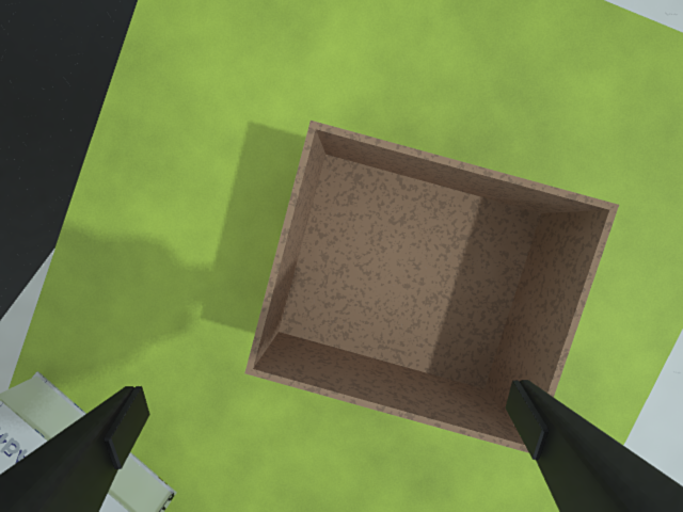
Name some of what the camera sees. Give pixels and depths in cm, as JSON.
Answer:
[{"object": "bin", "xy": [425, 283], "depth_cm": 22.7}]

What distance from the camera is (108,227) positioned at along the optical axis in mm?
234

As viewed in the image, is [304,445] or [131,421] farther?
[304,445]

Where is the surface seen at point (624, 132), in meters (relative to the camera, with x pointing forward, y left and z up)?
(0.219, -0.162, 0.071)

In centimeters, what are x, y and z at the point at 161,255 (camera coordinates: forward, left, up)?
(23.4, 11.0, 0.0)

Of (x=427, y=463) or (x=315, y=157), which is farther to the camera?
(x=427, y=463)

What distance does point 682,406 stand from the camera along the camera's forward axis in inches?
9.15

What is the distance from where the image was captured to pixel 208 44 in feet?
0.730

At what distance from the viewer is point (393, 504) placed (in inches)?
9.57

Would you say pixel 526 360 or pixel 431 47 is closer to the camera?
pixel 526 360

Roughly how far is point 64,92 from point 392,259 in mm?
1117

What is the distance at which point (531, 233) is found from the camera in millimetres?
223

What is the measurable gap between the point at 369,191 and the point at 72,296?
0.195 meters

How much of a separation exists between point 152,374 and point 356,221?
6.31 inches

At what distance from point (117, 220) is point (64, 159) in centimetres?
96.7

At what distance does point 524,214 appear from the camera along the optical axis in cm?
22.2

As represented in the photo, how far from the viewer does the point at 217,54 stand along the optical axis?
22.3 centimetres

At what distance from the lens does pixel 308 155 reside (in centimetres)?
16.5
